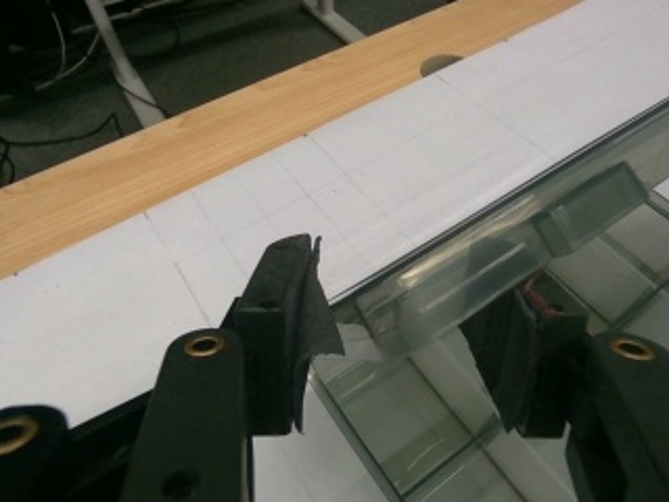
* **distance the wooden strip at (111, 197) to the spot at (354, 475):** 9.9 inches
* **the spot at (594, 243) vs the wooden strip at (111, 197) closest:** The spot at (594, 243)
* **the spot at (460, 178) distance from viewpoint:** 11.6 inches
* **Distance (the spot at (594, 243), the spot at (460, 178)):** 4.0 inches
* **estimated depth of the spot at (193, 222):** 11.1 inches
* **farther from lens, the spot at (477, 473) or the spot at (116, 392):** The spot at (116, 392)
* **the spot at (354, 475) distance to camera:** 7.7 inches
